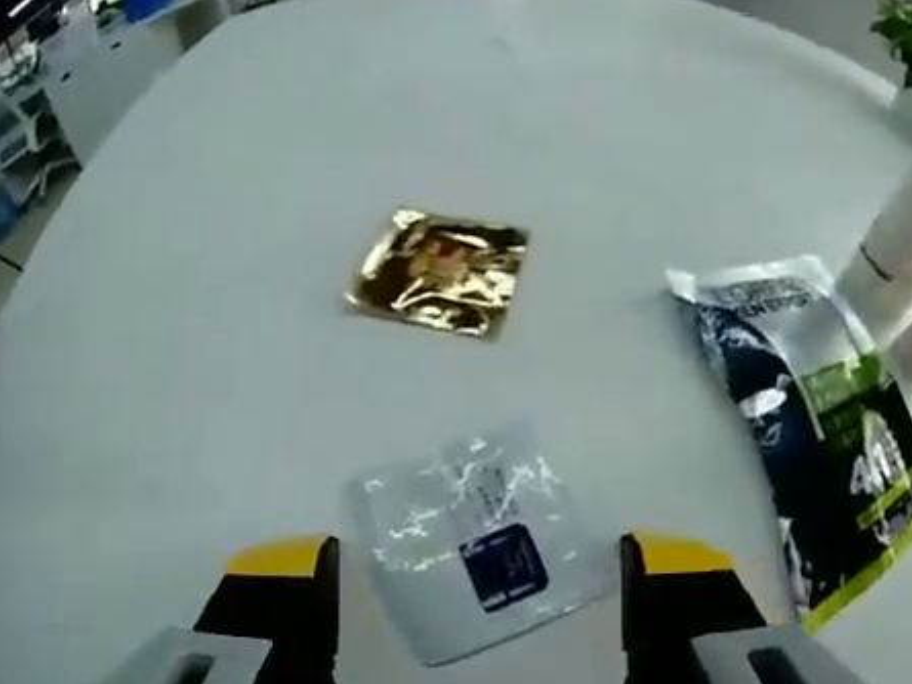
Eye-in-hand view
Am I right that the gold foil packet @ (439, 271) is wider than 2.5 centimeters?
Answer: Yes.
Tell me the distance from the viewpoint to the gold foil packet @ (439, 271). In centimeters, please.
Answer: 17.7 centimeters.
